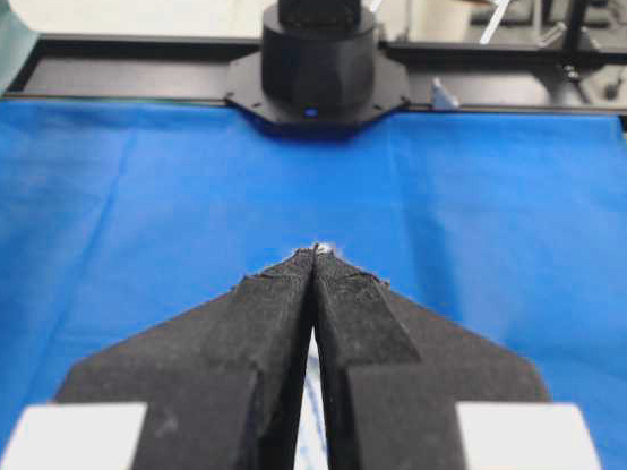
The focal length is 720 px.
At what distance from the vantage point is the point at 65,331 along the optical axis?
110 millimetres

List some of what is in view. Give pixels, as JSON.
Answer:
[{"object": "towel", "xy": [312, 429]}]

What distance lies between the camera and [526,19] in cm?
271.0

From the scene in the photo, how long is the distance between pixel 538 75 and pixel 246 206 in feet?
1.577

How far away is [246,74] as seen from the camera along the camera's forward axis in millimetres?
857

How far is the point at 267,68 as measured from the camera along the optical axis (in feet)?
2.627

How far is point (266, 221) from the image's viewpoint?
665 mm

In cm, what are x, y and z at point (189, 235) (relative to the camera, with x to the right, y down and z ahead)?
(-11.1, 0.0, 64.4)

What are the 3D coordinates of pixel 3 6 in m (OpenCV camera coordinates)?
(-0.384, -0.284, 0.888)

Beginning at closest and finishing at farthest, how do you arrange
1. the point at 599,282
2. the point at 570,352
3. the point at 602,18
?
the point at 570,352 → the point at 599,282 → the point at 602,18

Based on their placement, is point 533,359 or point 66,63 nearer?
point 533,359

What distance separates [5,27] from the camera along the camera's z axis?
889mm

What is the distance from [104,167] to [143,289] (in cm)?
62.3

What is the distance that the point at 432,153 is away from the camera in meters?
0.769

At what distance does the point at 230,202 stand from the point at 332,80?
0.188 metres

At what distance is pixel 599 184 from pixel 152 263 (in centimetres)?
45.3

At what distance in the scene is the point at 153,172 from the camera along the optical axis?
728 mm

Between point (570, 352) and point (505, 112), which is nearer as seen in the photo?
point (570, 352)
